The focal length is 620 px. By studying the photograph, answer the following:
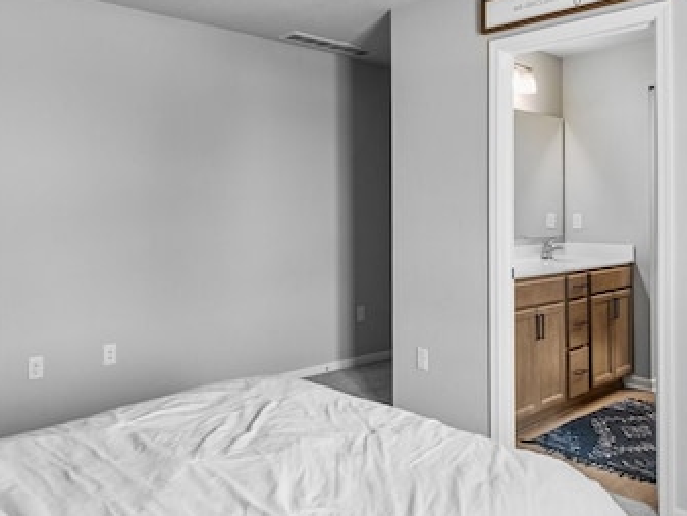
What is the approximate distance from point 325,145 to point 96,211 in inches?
69.6

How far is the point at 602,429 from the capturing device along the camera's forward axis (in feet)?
11.8

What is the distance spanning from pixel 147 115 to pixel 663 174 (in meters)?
2.85

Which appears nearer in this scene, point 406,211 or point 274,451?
point 274,451

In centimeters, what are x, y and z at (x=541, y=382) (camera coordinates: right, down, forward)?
(115, 72, 359)

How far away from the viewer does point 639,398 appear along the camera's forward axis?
4.19m

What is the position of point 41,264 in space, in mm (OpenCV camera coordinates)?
(-1632, 31, 3431)

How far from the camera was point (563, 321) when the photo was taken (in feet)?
12.5

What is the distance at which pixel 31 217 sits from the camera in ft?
11.1

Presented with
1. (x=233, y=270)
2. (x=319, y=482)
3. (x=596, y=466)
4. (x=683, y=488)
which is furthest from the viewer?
(x=233, y=270)

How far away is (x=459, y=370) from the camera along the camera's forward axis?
134 inches

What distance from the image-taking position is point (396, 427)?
192 cm

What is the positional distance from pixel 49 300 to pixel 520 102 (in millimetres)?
3353

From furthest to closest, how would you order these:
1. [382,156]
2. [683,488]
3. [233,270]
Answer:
[382,156], [233,270], [683,488]

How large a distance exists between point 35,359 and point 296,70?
256 centimetres

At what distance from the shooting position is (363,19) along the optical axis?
12.5 ft

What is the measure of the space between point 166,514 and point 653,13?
8.45 feet

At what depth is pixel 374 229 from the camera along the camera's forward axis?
5.07 m

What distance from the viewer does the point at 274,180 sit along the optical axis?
4395mm

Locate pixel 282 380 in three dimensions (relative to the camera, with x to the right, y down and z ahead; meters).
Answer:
(-0.23, 0.47, 2.41)

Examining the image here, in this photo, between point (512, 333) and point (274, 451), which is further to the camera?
point (512, 333)

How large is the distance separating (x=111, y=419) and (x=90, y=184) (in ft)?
6.29
